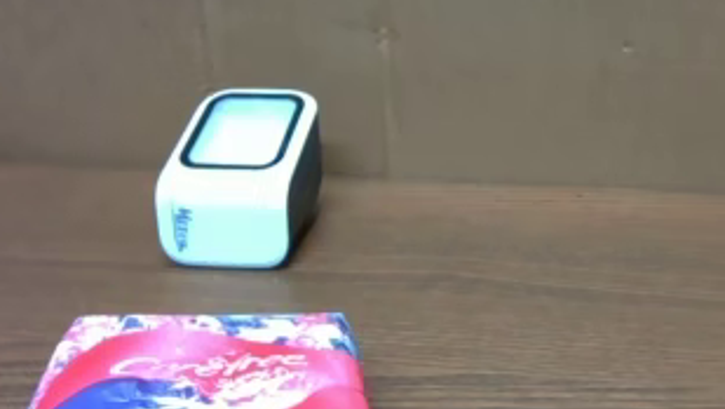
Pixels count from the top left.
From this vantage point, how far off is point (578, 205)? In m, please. ~0.585 metres
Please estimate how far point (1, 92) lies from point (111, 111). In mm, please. ~104 millimetres
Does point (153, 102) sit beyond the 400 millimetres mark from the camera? yes
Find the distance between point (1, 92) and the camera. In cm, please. ~74.8 centimetres
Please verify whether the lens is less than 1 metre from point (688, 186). yes
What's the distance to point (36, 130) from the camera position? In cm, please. ~75.4 centimetres
